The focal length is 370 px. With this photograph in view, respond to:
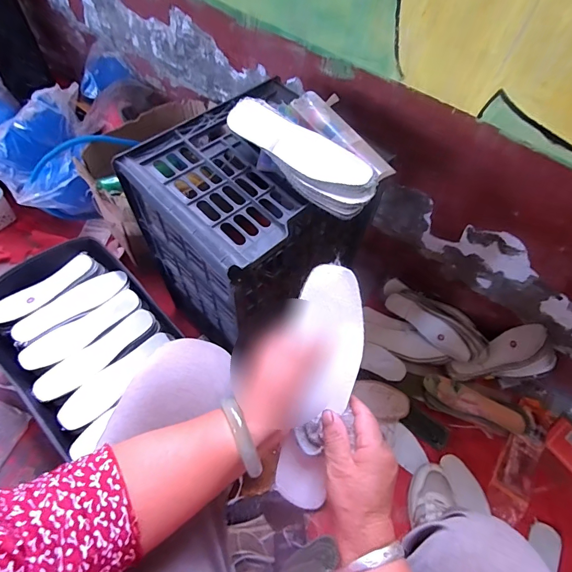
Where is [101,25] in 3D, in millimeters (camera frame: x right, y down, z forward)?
(-528, -746, 1062)

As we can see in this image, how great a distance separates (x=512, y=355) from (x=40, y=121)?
1.195m

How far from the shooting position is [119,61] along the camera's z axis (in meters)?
1.089

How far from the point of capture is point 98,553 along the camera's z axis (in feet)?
0.884

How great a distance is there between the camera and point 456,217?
0.735 m

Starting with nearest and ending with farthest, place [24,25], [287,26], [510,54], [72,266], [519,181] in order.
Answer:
[510,54] < [519,181] < [287,26] < [72,266] < [24,25]

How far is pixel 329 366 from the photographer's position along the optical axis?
0.366m

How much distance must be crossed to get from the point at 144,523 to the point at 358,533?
167 millimetres

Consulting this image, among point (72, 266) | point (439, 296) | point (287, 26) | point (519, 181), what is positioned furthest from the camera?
point (439, 296)

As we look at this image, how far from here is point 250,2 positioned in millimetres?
700

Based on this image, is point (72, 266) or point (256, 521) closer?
point (256, 521)

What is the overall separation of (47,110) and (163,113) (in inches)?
10.14

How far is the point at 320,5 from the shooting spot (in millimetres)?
630

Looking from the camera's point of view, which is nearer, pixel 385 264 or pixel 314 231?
pixel 314 231

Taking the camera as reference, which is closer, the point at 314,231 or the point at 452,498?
the point at 314,231

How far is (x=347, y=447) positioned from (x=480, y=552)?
150 mm

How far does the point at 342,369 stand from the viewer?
14.36 inches

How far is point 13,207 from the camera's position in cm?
101.7

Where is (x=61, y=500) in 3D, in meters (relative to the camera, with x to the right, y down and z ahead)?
(-0.168, 0.160, 0.277)

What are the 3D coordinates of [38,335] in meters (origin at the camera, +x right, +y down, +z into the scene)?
(-0.492, 0.098, 0.739)

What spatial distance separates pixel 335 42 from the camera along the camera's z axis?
65.2cm

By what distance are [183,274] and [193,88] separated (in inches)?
22.85

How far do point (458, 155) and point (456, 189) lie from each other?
7.4 centimetres
